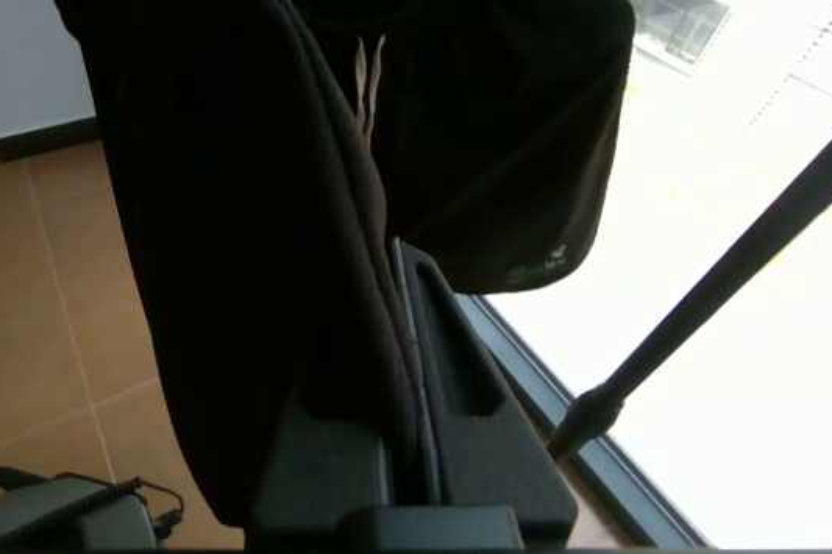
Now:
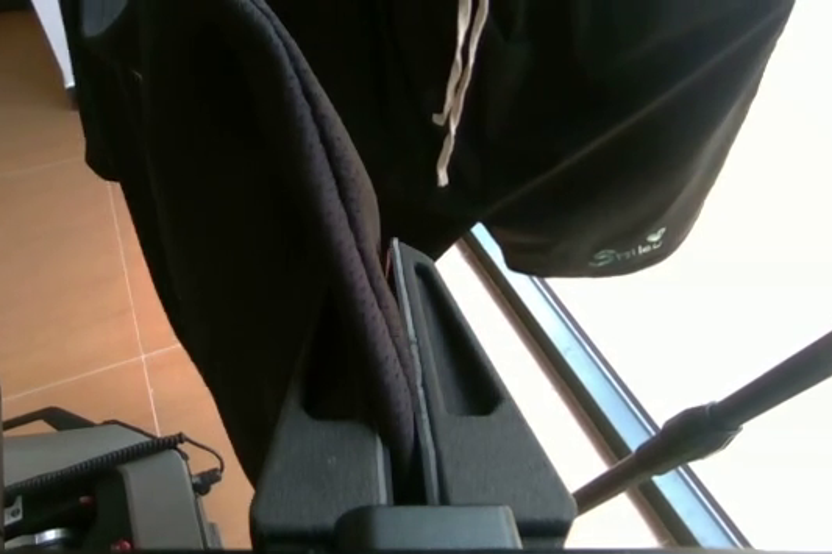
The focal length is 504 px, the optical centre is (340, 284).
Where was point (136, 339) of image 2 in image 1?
[84, 389]
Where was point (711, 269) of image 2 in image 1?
[620, 272]
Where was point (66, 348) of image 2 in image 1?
[9, 405]
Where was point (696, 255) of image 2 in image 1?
[607, 260]
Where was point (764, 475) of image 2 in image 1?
[686, 454]
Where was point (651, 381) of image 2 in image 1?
[583, 380]
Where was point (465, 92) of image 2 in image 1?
[371, 134]
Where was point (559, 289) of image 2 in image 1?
[493, 302]
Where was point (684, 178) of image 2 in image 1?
[569, 199]
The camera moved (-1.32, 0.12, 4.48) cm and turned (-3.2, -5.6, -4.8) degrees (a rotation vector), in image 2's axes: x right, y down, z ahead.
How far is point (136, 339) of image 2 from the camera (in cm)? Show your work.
Match in image 1: (84, 389)
Lens distortion: small
With the camera's turn undone = (84, 389) rotated by (3.2, 5.6, 4.8) degrees = (139, 337)
Parallax in x = 139 - 136 = 3 px, too small to triangulate
Estimated depth ≈ 128.3 cm
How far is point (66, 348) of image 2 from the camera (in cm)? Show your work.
Match in image 1: (9, 405)
Lens distortion: small
With the camera's turn undone = (9, 405) rotated by (3.2, 5.6, 4.8) degrees = (71, 346)
Parallax in x = 71 - 66 = 5 px, too small to triangulate
Estimated depth ≈ 126.1 cm
